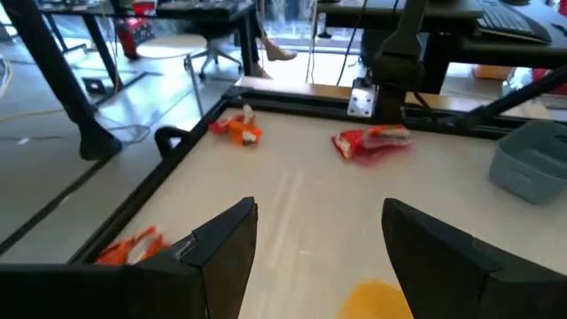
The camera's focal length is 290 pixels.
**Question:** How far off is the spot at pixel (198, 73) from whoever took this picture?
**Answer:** approx. 313 centimetres

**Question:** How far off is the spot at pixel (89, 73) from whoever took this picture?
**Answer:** approx. 321 centimetres

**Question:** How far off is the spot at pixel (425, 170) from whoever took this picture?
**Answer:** approx. 49 centimetres

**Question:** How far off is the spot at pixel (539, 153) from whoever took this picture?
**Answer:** approx. 49 centimetres

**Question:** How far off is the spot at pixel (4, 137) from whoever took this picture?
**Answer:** approx. 226 centimetres

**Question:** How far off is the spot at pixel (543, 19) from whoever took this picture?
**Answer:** approx. 86 centimetres

